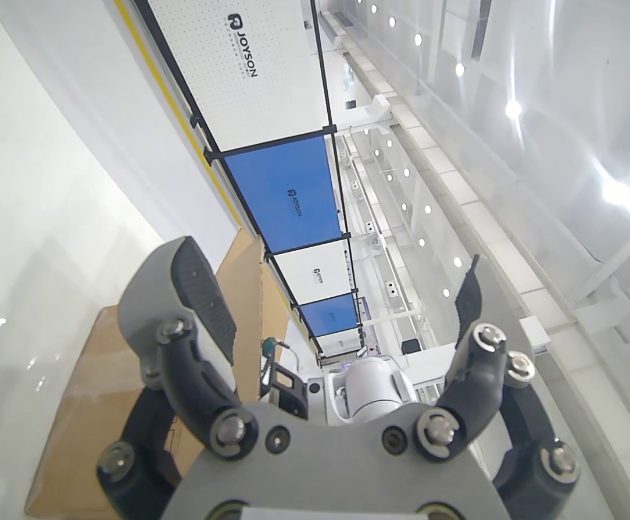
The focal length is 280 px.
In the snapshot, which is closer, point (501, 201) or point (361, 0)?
point (501, 201)

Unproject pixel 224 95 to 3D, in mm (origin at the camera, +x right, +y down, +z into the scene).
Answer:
(-705, -1272, 2107)

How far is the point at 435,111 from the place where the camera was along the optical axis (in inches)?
362.81

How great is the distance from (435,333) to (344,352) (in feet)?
12.067

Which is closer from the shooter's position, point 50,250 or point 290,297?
point 50,250

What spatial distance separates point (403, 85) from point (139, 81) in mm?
11328

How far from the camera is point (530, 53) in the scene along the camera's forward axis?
573.8 centimetres

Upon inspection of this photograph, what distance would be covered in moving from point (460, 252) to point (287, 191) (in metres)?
7.967

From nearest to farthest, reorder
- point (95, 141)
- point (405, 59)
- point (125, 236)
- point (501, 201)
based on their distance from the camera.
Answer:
point (125, 236), point (95, 141), point (501, 201), point (405, 59)

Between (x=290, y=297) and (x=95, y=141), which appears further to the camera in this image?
(x=290, y=297)

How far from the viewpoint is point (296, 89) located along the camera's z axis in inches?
83.19

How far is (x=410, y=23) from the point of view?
354.61 inches

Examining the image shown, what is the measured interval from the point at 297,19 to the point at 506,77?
308.87 inches

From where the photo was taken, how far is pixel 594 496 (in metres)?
5.507

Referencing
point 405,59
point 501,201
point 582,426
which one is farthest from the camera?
point 405,59

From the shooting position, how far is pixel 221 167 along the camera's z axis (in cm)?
266.3

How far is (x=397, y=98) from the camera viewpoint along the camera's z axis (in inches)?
416.95

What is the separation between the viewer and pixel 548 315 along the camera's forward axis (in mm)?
6597

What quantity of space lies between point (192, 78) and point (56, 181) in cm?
212.3

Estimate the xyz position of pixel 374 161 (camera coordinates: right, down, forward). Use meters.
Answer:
(2.509, -4.151, 11.328)

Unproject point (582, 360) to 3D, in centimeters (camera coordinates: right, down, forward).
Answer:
(642.6, 247.4, 601.0)

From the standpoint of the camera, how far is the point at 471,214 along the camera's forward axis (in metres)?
8.094

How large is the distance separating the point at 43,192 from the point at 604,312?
9.695 m
